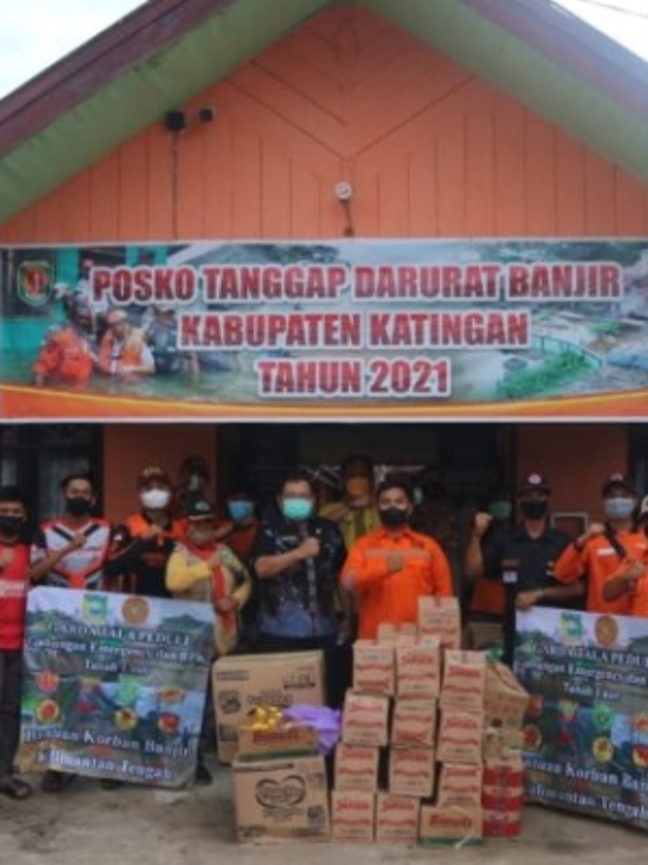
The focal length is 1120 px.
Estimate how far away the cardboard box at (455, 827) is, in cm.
613.3
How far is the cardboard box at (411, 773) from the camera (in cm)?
616.4
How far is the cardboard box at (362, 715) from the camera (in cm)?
611.3
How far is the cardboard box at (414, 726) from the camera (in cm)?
612.5
